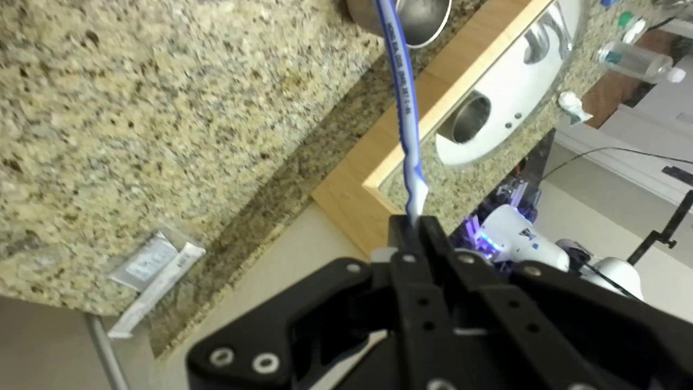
Out of the point at (264, 140) and the point at (634, 229), closest to the camera is the point at (264, 140).
The camera's distance to the point at (172, 298) comes out to 0.607 meters.
The point at (264, 140) lies at a distance from the point at (172, 298) of about 0.286 meters.
The camera depth at the point at (533, 364) is 0.076 meters.
From the lens, the point at (376, 168) is about 0.496 meters away.
distance from the point at (376, 168) to the point at (533, 364) is roughly 0.426 meters
